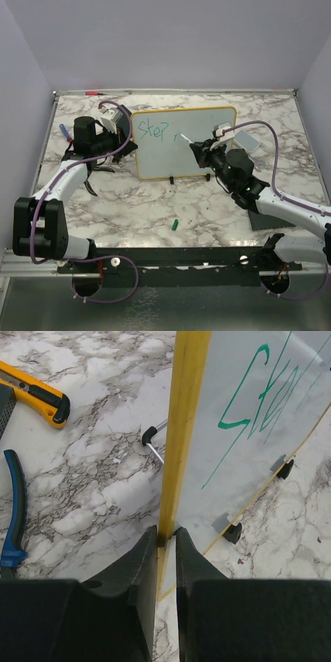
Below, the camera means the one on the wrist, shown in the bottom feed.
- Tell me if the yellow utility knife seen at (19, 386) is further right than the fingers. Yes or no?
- no
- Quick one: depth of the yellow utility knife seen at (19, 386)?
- ~27.5cm
